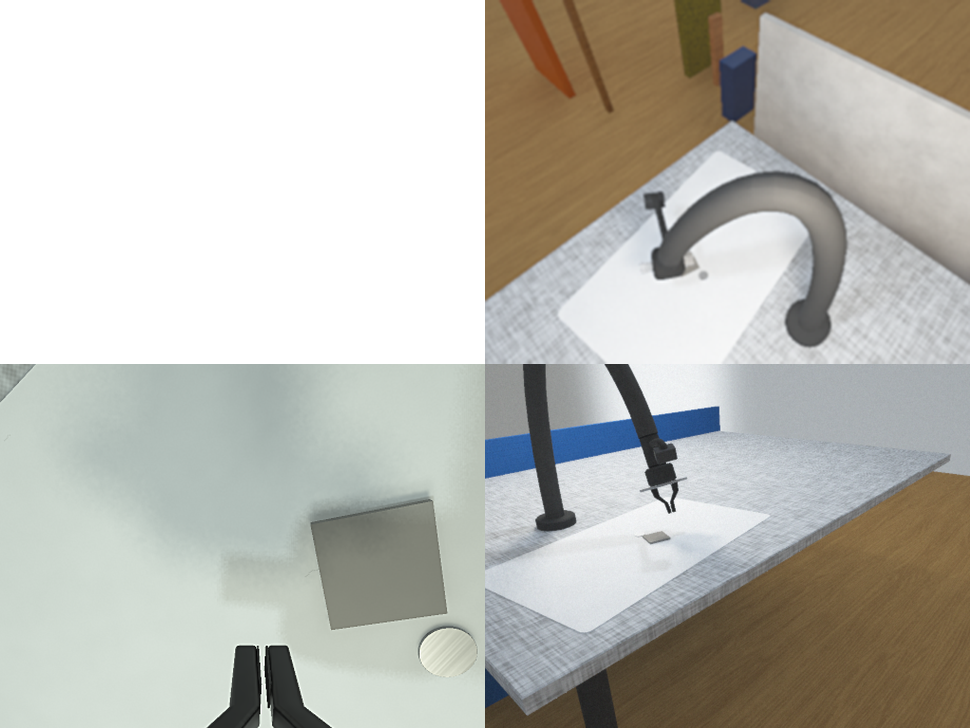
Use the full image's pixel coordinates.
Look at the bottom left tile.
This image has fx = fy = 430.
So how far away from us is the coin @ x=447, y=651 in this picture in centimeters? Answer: About 18.0 centimetres.
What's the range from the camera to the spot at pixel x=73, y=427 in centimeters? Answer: About 18.0 centimetres.
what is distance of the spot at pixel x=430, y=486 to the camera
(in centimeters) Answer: About 16.7 centimetres.
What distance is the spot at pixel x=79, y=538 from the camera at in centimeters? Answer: About 19.3 centimetres.
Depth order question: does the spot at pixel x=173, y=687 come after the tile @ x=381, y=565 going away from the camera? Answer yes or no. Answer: Yes.
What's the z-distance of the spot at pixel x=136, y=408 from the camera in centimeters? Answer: About 17.5 centimetres.
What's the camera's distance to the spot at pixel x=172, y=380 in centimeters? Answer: About 17.0 centimetres.
